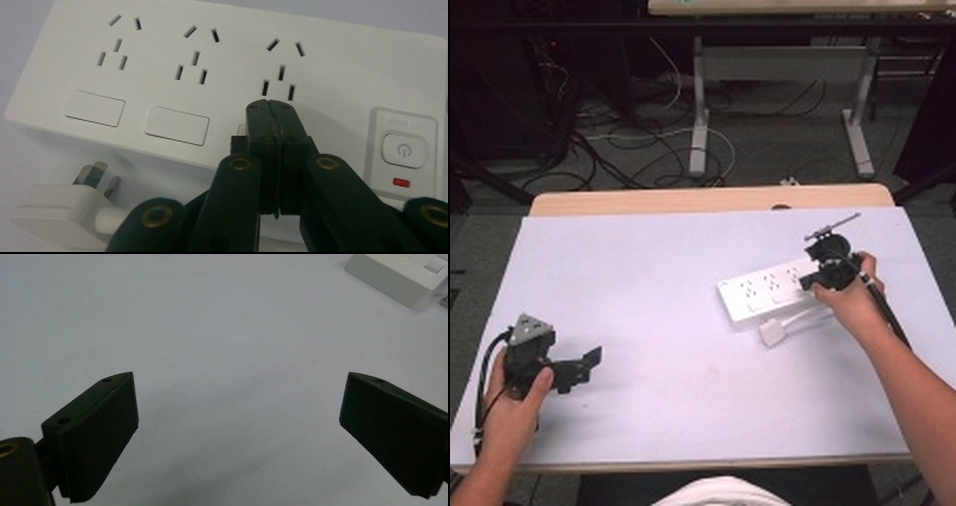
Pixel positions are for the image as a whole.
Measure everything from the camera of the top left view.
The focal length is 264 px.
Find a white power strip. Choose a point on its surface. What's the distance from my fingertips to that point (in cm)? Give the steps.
Where the fingertips would meet: at (265, 121), depth: about 11.2 cm
White power strip: at (230, 77), depth: about 13.1 cm
Ahead = object depth - fingertip depth = 13.1 - 11.2 = 1.9 cm
Right of the fingertips: about -1.6 cm
Down from the fingertips: about -2.1 cm
Distance = sqrt(ahead^2 + right^2 + down^2) = sqrt(1.9^2 + (-1.6)^2 + (-2.1)^2) = 3.3 cm
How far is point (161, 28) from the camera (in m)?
0.142
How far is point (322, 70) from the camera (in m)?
0.128
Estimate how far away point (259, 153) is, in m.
0.076
